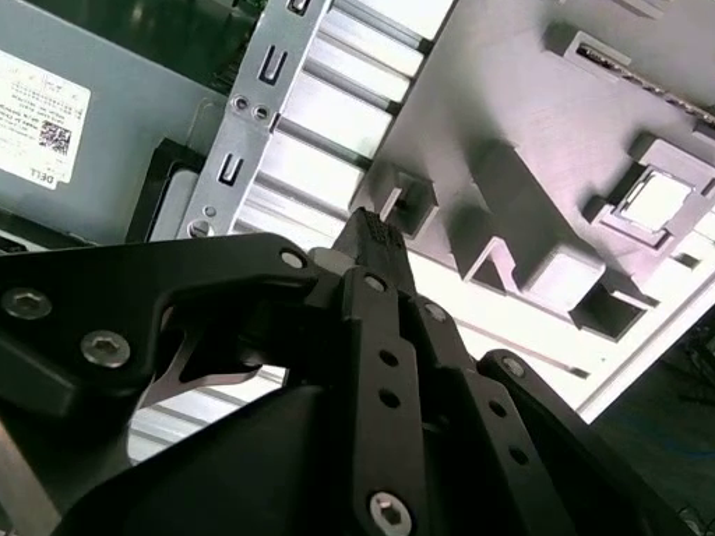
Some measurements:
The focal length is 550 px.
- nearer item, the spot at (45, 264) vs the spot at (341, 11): The spot at (45, 264)
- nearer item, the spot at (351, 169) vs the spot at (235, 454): The spot at (235, 454)
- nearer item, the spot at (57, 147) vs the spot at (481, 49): The spot at (57, 147)
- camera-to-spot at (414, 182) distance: 35.9 cm
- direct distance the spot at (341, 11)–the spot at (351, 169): 9.5 cm
